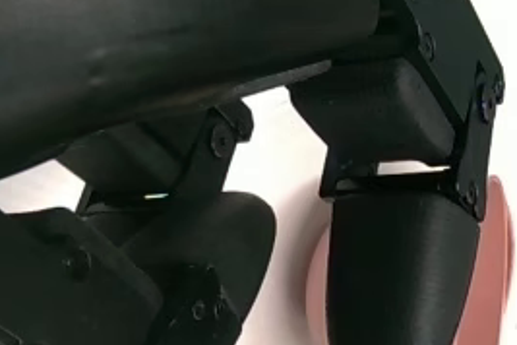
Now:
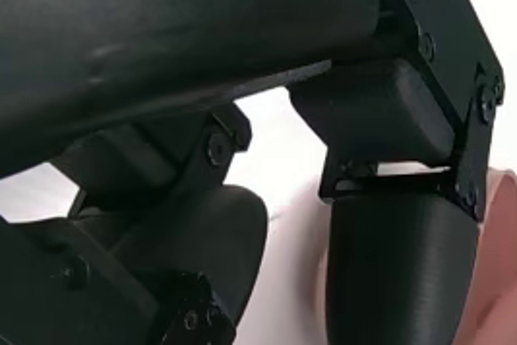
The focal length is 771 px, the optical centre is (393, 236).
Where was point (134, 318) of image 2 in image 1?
on the gripper
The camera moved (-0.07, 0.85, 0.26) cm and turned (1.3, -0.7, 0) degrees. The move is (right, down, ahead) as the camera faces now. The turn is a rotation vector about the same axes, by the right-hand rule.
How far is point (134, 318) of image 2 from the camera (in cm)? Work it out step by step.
Match in image 1: it moves with the camera, so can't triangulate
Estimated depth ≈ 9.4 cm
